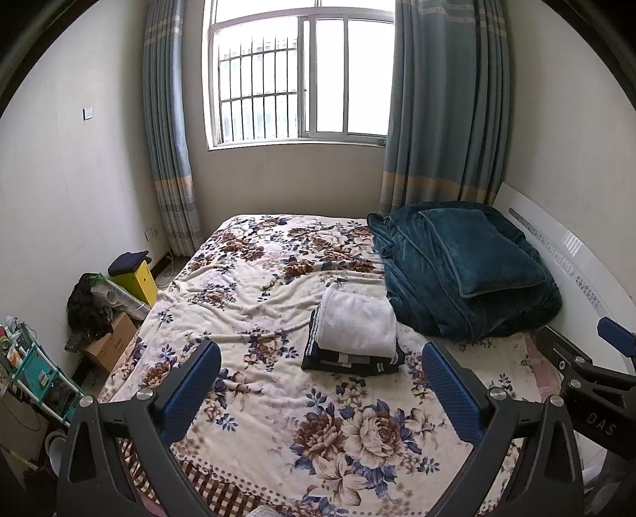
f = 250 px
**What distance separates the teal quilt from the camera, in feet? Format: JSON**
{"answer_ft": 2.8}

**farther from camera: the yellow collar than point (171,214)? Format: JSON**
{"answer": null}

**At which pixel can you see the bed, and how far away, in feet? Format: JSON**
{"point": [254, 286], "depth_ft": 3.6}

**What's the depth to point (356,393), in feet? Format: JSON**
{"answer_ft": 2.3}

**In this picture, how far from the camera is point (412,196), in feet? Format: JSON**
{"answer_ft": 5.2}

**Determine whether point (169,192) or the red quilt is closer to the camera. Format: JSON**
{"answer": null}

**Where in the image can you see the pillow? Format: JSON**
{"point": [485, 251]}

